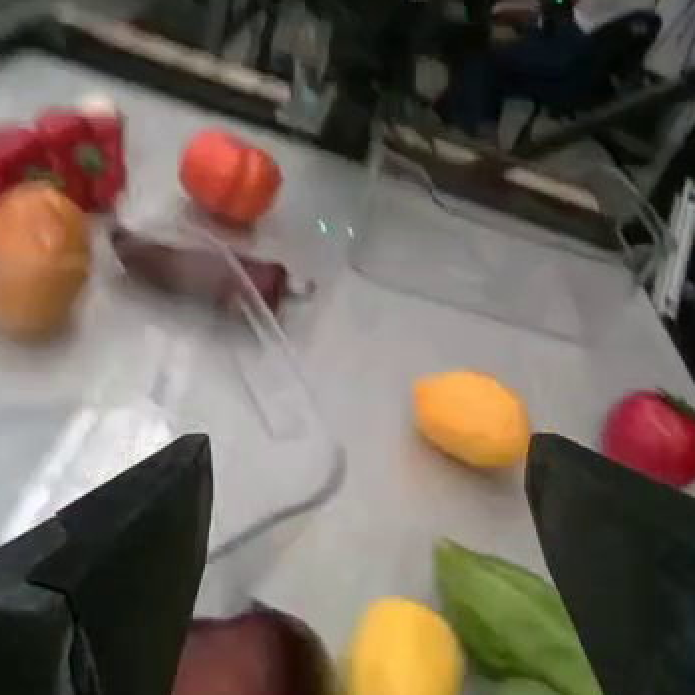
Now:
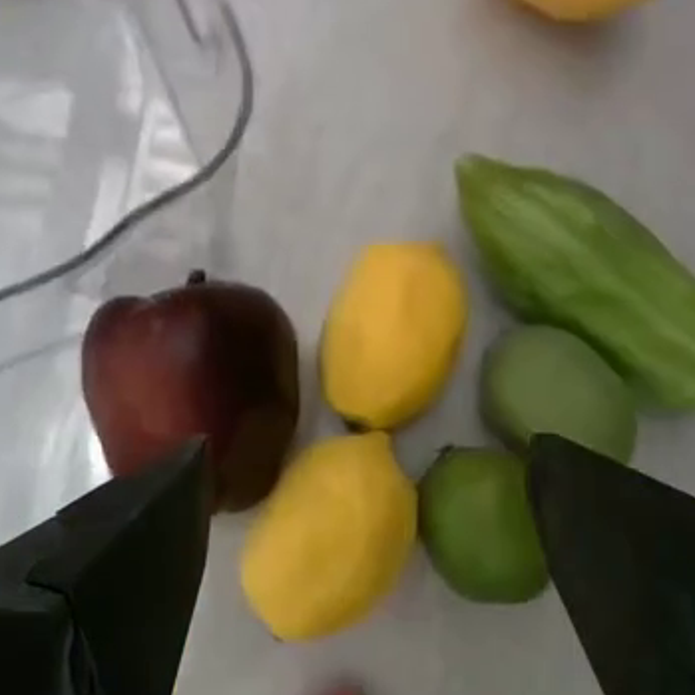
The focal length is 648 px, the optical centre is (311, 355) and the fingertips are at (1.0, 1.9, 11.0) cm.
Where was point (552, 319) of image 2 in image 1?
[523, 671]
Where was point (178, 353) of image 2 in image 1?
[253, 659]
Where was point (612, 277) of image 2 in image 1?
[564, 635]
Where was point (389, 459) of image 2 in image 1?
out of view
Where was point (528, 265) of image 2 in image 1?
[501, 624]
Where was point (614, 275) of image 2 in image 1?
[566, 633]
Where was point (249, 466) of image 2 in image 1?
out of view
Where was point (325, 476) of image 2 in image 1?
out of view
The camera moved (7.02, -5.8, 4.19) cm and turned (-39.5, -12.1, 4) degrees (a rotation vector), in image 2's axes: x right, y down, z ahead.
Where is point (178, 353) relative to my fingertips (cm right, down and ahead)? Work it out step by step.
Match in image 1: (253, 659)
Lens distortion: small
Without the rotation = (253, 659) rotated by (39.5, 12.1, -4) degrees = (400, 186)
Shift in x = 400 - 178 = 222 px
Pixels from centre = 400 - 311 = 89 px
Depth = (focal length * move right - pixels from centre * move ahead) / shift = (648 * 7.02 - 89 * 4.19) / 222 = (4548.96 - 372.91) / 222 = 4176.05 / 222 = 18.8 cm
Right of the camera = (x - centre x) * depth / focal length = (178 - 311) * 18.8 / 648 = -3.9 cm
Down from the camera = (y - centre y) * depth / focal length = (353 - 355) * 18.8 / 648 = -0.1 cm
From the fingertips = (right, down, depth) - fingertips = (-3.9, -0.1, 18.8) - (1.0, 1.9, 11.0) = (-4.9, -2.0, 7.8) cm
Between the fingers? no
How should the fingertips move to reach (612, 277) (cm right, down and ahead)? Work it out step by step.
Match in image 1: (564, 635)
Lens distortion: small
Without the rotation = (564, 635) rotated by (39.5, 12.1, -4) degrees = (733, 146)
Shift in y = 146 - 277 = -131 px
Pixels from centre = 146 - 355 = -209 px
Depth = (focal length * move down - pixels from centre * move ahead) / shift = (648 * (-5.8) - (-209) * 4.19) / (-131) = (-3758.4 - (-875.71)) / (-131) = -2882.69 / (-131) = 22.0 cm
Right of the camera = (x - centre x) * depth / focal length = (612 - 311) * 22.0 / 648 = 10.2 cm
Down from the camera = (y - centre y) * depth / focal length = (277 - 355) * 22.0 / 648 = -2.6 cm
From the fingertips = (right, down, depth) - fingertips = (10.2, -2.6, 22.0) - (1.0, 1.9, 11.0) = (9.2, -4.5, 11.0) cm
Between the fingers? no
